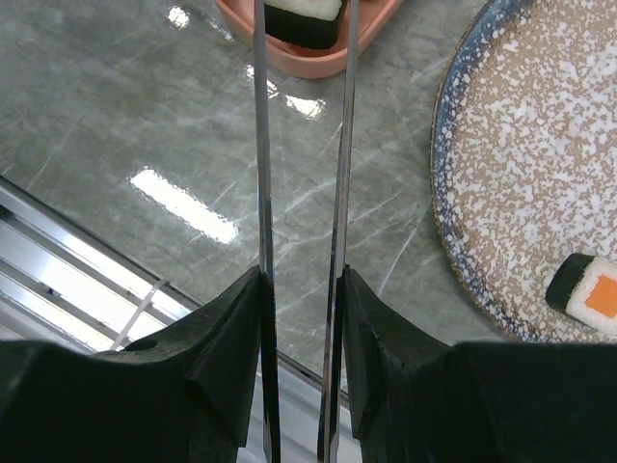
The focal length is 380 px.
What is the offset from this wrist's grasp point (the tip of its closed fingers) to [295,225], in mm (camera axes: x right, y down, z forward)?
(-8, -21, 99)

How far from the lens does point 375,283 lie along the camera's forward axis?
25.4 cm

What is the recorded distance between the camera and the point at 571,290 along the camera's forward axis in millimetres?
228

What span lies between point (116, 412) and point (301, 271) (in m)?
0.205

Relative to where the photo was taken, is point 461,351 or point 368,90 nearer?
point 461,351

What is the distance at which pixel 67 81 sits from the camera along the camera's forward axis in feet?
0.772

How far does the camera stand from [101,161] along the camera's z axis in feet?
0.791

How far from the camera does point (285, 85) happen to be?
238mm

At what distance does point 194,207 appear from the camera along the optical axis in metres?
0.246

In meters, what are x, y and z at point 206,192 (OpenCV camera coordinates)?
(-0.070, -0.024, 0.245)

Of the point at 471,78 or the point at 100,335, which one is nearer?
the point at 471,78

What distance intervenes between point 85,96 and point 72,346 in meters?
0.163

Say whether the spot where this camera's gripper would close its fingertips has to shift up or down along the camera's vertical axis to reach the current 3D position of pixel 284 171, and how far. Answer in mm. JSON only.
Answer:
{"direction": "up", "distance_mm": 56}

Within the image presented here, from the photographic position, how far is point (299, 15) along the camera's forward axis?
180 millimetres

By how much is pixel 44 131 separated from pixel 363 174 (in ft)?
0.673

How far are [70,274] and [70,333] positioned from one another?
0.131 ft

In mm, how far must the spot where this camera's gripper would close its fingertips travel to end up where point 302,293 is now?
107

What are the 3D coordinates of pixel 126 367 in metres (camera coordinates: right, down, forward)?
(-0.022, 0.016, 0.044)

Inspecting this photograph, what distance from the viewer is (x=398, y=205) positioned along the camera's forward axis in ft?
0.816

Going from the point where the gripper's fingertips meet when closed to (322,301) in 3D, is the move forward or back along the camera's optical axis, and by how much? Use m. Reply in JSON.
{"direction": "forward", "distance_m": 0.106}

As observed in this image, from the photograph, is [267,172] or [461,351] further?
[267,172]

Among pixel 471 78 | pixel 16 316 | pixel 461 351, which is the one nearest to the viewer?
pixel 461 351

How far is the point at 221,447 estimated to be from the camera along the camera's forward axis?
86 millimetres

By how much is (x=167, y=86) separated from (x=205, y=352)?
0.211 metres

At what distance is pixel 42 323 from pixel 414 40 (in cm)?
30.4

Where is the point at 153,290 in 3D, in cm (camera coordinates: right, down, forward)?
(-10.7, 4.1, 25.0)

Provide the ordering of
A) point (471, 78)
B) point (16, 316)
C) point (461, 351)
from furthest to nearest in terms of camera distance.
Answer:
point (16, 316)
point (471, 78)
point (461, 351)
